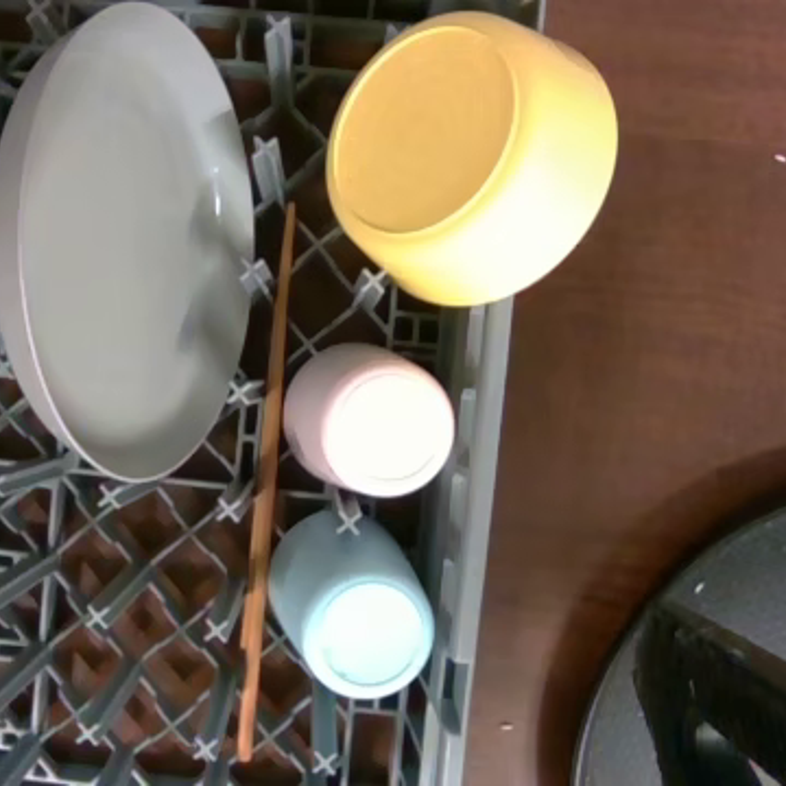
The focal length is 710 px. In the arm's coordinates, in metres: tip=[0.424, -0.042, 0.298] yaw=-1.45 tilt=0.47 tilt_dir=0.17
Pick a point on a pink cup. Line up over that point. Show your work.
Pink cup: pixel (367, 411)
Where the gripper would land: (310, 475)
Gap right in the picture ≈ 0.024 m
Gap up in the picture ≈ 0.029 m
Picture right, in the arm's axes = (cos(yaw), sin(yaw)) = (cos(-1.45), sin(-1.45)) = (0.121, -0.993)
Picture up, in the arm's axes = (-sin(yaw), cos(yaw)) = (0.993, 0.121)
Move = gap right × picture right + gap up × picture up = 0.024 × (0.121, -0.993) + 0.029 × (0.993, 0.121) = (0.032, -0.020) m
Goal = tip + move = (0.424, -0.042) + (0.032, -0.020) = (0.456, -0.062) m
Distance to move = √(0.032² + (-0.020)²) = 0.038 m
Lined up before moving (within 0.02 m)? 0.038 ≥ 0.02, so no
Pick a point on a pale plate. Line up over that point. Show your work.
Pale plate: pixel (118, 243)
Where the gripper would land: (310, 475)
Gap right in the picture ≈ -0.080 m
Gap up in the picture ≈ 0.099 m
Picture right, in the arm's axes = (cos(yaw), sin(yaw)) = (cos(-1.45), sin(-1.45)) = (0.121, -0.993)
Picture up, in the arm's axes = (-sin(yaw), cos(yaw)) = (0.993, 0.121)
Move = gap right × picture right + gap up × picture up = -0.080 × (0.121, -0.993) + 0.099 × (0.993, 0.121) = (0.089, 0.091) m
Goal = tip + move = (0.424, -0.042) + (0.089, 0.091) = (0.513, 0.049) m
Distance to move = √(0.089² + 0.091²) = 0.127 m
Lined up before moving (within 0.02 m)? 0.127 ≥ 0.02, so no
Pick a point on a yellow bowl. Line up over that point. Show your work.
Yellow bowl: pixel (474, 134)
Where the gripper would land: (310, 475)
Gap right in the picture ≈ 0.059 m
Gap up in the picture ≈ 0.131 m
Picture right, in the arm's axes = (cos(yaw), sin(yaw)) = (cos(-1.45), sin(-1.45)) = (0.121, -0.993)
Picture up, in the arm's axes = (-sin(yaw), cos(yaw)) = (0.993, 0.121)
Move = gap right × picture right + gap up × picture up = 0.059 × (0.121, -0.993) + 0.131 × (0.993, 0.121) = (0.137, -0.043) m
Goal = tip + move = (0.424, -0.042) + (0.137, -0.043) = (0.561, -0.085) m
Distance to move = √(0.137² + (-0.043)²) = 0.144 m
Lined up before moving (within 0.02 m)? 0.144 ≥ 0.02, so no
